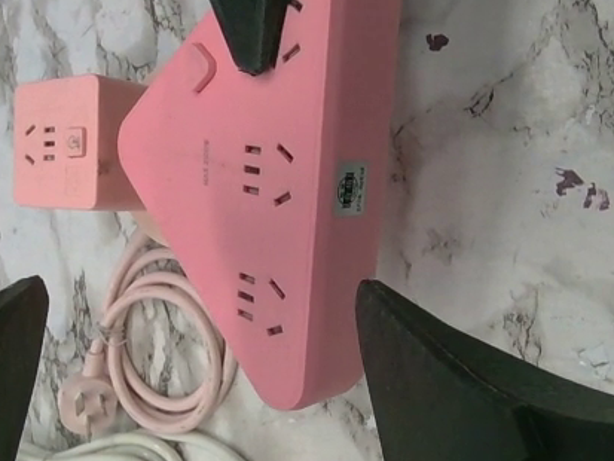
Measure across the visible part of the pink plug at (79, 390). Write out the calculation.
Physical size ~ 3.1 cm
Opposite edges: (58, 395), (110, 383)
Size in the image = sqrt((110 - 58)**2 + (395 - 383)**2) = 53 px
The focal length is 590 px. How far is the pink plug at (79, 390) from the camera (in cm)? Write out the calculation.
Depth = focal length * physical size / size in the image = 590 * 3.1 / 53 = 34.5 cm
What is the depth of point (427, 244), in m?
0.252
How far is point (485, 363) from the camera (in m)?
0.091
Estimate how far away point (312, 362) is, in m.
0.175
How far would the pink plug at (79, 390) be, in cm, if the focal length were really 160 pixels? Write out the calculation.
Depth = focal length * physical size / size in the image = 160 * 3.1 / 53 = 9.4 cm
